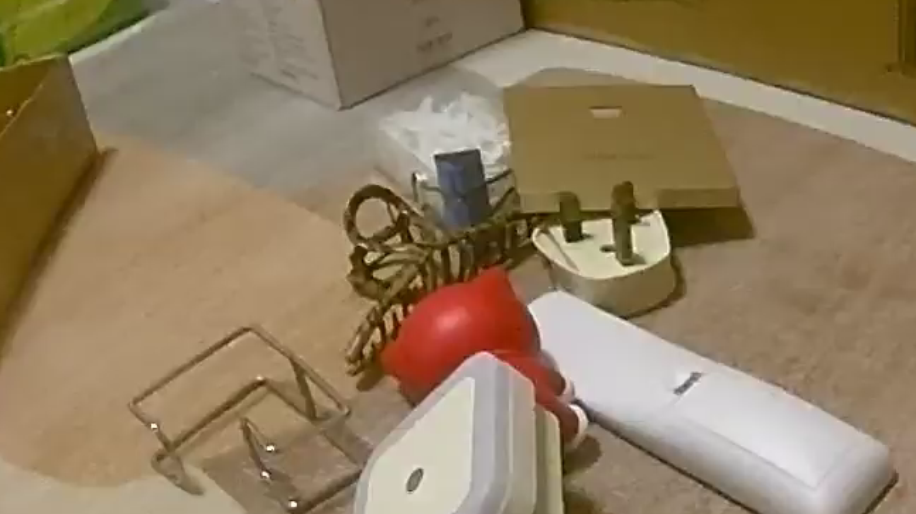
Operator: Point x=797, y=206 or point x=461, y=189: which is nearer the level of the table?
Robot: point x=797, y=206
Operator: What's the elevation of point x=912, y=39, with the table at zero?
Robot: roughly 4.2cm
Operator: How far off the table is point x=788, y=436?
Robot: roughly 1.5cm
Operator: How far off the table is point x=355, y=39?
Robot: roughly 3.4cm
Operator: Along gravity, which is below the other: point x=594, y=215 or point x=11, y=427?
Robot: point x=11, y=427
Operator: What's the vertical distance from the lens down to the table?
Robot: roughly 23.1cm
